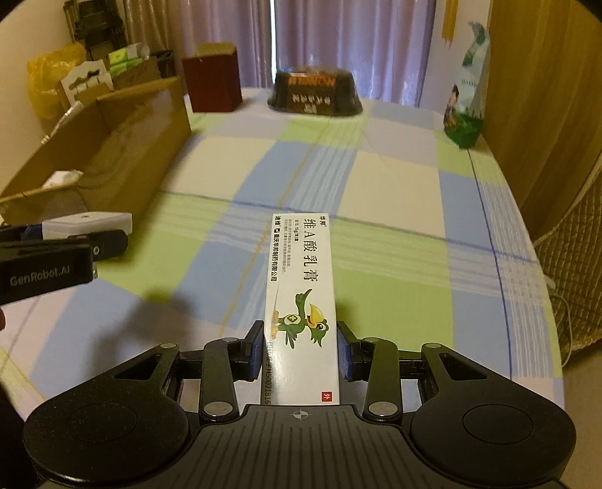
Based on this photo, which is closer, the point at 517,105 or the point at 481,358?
the point at 481,358

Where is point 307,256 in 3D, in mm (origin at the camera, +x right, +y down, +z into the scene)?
(4, -2, 152)

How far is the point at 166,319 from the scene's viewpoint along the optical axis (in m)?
0.262

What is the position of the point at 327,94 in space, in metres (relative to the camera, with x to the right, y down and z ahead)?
(0.056, -0.343, 0.508)

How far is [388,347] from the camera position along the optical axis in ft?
0.296

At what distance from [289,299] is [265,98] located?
2.078ft

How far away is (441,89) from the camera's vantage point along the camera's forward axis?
833 mm

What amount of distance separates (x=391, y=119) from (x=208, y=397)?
631mm

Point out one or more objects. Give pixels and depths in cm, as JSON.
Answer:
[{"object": "long white ointment box", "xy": [301, 301], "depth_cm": 13.7}]

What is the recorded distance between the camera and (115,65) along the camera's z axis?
96.6 cm

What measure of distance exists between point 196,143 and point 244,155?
4.71 inches

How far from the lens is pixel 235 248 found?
1.053ft

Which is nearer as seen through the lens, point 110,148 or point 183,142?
point 110,148

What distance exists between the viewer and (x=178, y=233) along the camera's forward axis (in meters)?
0.337

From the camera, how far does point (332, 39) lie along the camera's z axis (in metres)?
1.138

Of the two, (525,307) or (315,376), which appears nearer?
(315,376)

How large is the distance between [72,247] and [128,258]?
240 millimetres

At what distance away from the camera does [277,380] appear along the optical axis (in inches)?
4.54
